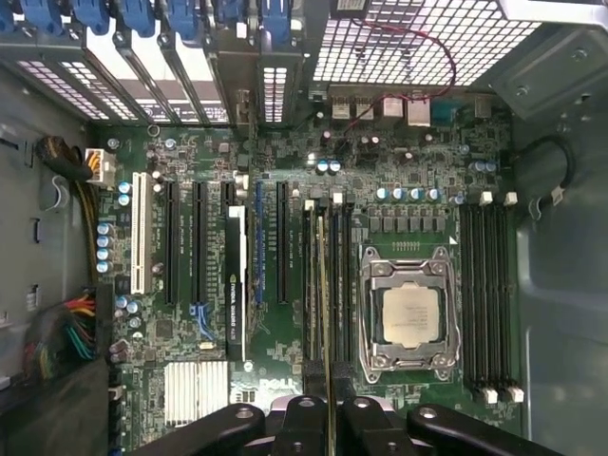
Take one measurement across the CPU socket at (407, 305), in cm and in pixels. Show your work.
Physical size: about 8.3 cm
Edge pixels: (405, 259), (411, 369)
Apparent size = sqrt((411 - 405)^2 + (369 - 259)^2) = 110 px
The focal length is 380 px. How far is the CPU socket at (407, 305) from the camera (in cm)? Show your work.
Depth = focal length * physical size / apparent size = 380 * 8.3 / 110 = 28.7 cm
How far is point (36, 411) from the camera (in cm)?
17.7
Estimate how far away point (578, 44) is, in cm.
18.6
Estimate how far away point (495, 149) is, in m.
0.303
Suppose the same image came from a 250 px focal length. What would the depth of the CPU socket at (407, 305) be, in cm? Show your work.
Depth = focal length * physical size / apparent size = 250 * 8.3 / 110 = 18.9 cm
